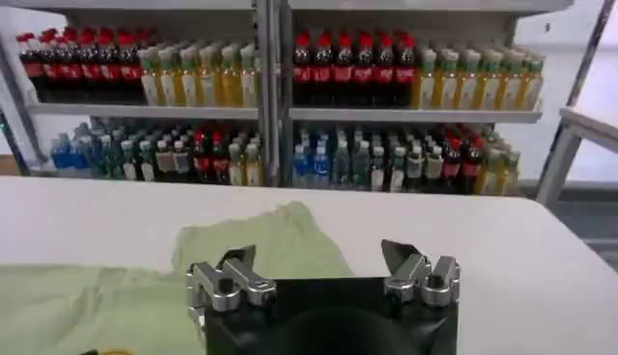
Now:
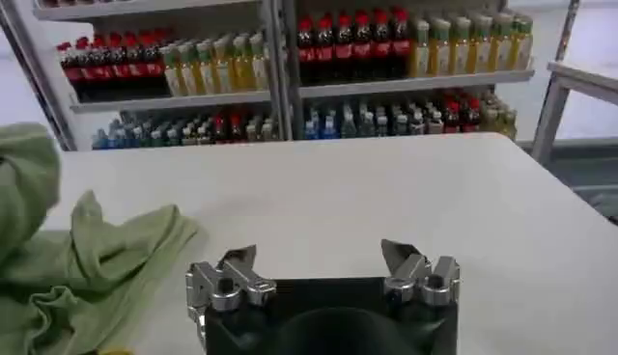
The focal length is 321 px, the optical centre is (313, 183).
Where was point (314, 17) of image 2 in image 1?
[313, 33]
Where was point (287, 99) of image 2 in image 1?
[276, 120]
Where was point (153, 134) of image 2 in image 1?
[123, 144]
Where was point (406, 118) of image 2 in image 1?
[403, 150]
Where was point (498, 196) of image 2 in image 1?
[558, 308]
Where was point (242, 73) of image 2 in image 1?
[229, 87]
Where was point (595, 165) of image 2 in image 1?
[585, 209]
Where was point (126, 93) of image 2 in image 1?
[95, 96]
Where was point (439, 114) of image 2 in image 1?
[439, 149]
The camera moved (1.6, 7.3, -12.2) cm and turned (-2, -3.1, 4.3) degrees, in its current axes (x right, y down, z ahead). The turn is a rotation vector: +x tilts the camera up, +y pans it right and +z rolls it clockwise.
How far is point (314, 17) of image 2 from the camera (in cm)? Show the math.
Match in image 1: (313, 33)
Lens distortion: small
With the camera's turn undone = (313, 33) rotated by (2, 3.1, -4.3) degrees = (319, 19)
Parallax in x = 319 - 314 = 5 px, too small to triangulate
Estimated depth: about 137.4 cm
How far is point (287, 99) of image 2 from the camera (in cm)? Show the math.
Match in image 1: (276, 120)
Lens distortion: small
With the camera's turn undone = (276, 120) rotated by (2, 3.1, -4.3) degrees = (288, 111)
Parallax in y = 111 - 99 = 12 px
Pixels from centre = 111 - 183 = -72 px
Depth = (focal length * move down - pixels from centre * move ahead) / parallax = (321 * 7.3 - (-72) * (-12.2)) / 12 = (2343.3 - 878.4) / 12 = 1464.9 / 12 = 122.1 cm
